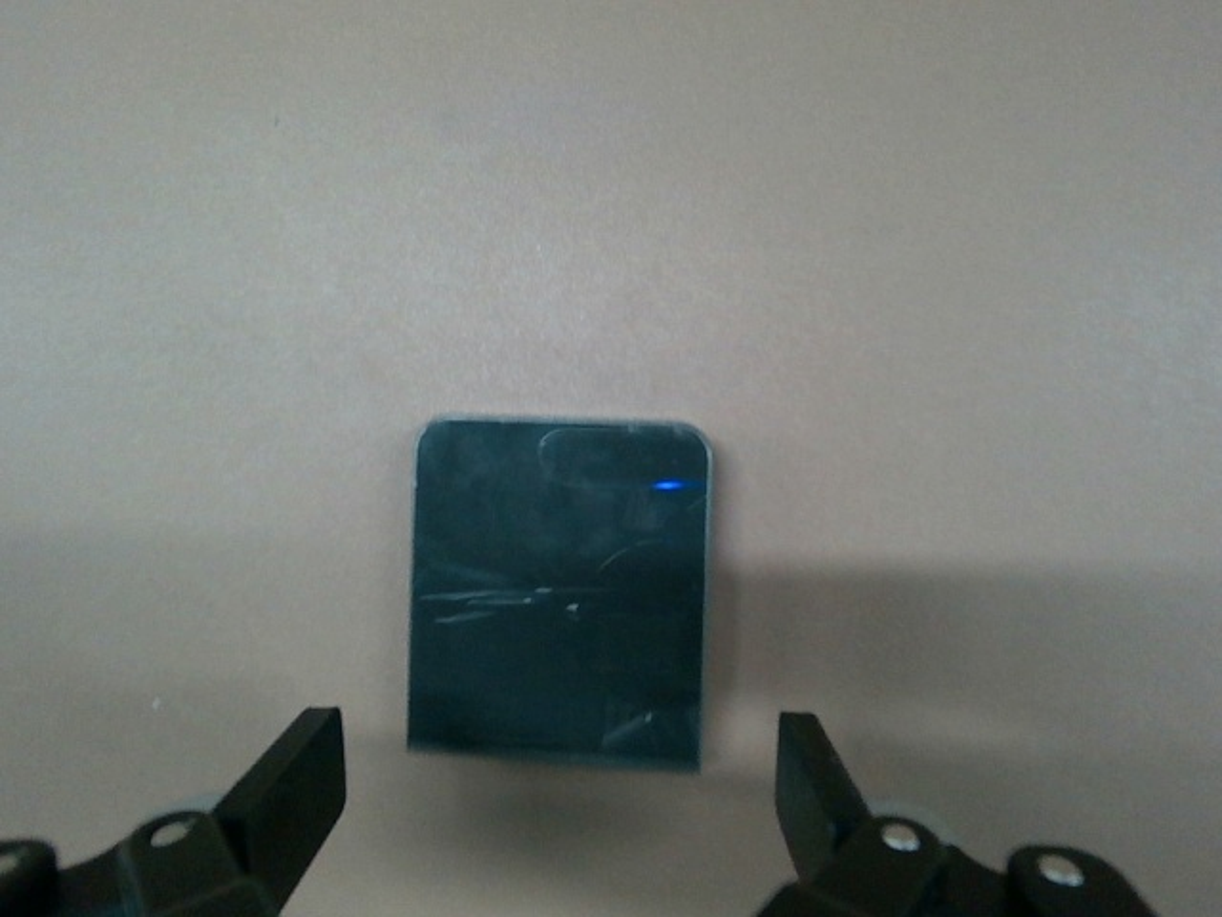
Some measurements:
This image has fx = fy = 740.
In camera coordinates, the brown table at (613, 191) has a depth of 7.6 inches.
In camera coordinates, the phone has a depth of 7.1 inches.
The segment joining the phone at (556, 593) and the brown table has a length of 4.1 inches.
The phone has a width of 2.9 inches.
